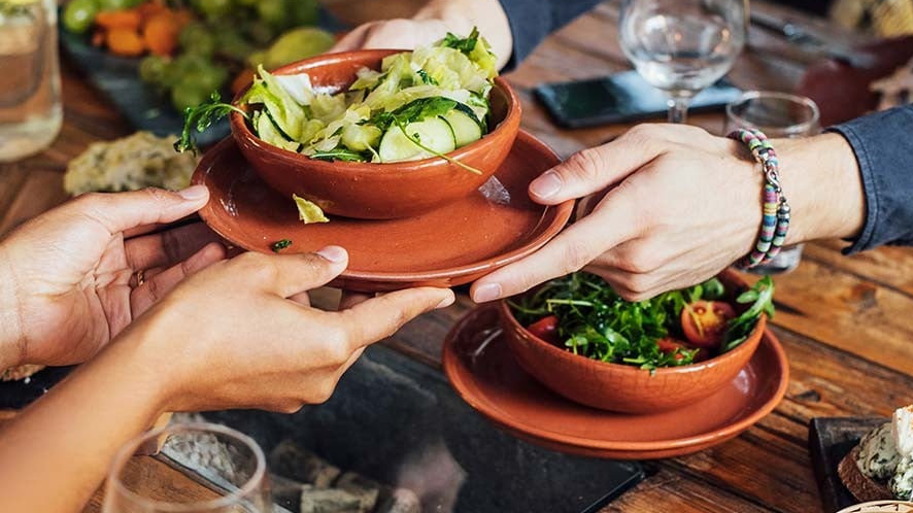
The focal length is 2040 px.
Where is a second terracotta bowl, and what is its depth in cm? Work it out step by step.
Position in the image: (379, 175)
Endpoints: (241, 150), (505, 157)
Size in pixels = sqrt((505 - 241)**2 + (157 - 150)**2) = 264 px
True size ~ 14.1 cm
Distance from the camera = focal length * true size / size in pixels = 2040 * 14.1 / 264 = 109.0 cm
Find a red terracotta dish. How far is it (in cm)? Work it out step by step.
Position in the image: (391, 240)
Endpoints: (202, 215), (561, 228)
Size in pixels = sqrt((561 - 202)**2 + (228 - 215)**2) = 359 px
True size ~ 19.6 cm
Distance from the camera = focal length * true size / size in pixels = 2040 * 19.6 / 359 = 111.4 cm
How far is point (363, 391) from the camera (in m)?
1.281
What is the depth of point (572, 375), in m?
1.148
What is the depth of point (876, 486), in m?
1.085
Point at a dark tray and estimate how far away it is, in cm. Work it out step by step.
Position in the image: (143, 94)
Endpoints: (90, 83), (343, 28)
Size in pixels = sqrt((343 - 90)**2 + (83 - 28)**2) = 259 px
True size ~ 19.1 cm
Distance from the camera = focal length * true size / size in pixels = 2040 * 19.1 / 259 = 150.4 cm
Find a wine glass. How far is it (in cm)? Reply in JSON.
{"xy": [685, 3], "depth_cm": 135.2}
